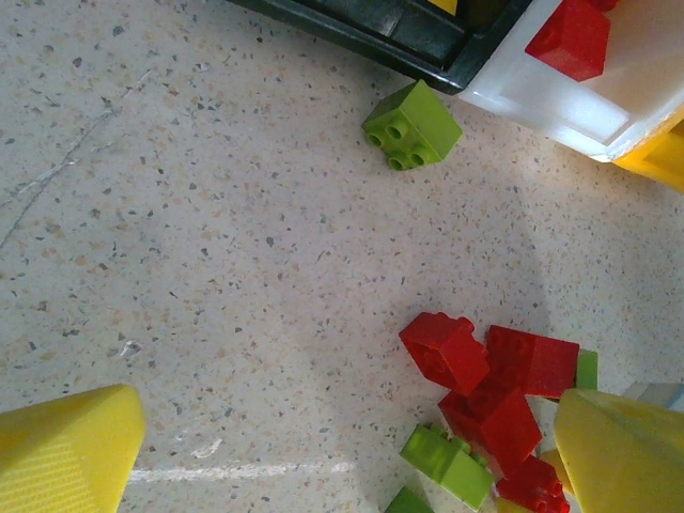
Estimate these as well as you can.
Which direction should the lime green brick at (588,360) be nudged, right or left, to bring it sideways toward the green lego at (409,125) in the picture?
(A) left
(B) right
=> A
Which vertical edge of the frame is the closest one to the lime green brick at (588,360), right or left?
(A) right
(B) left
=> A
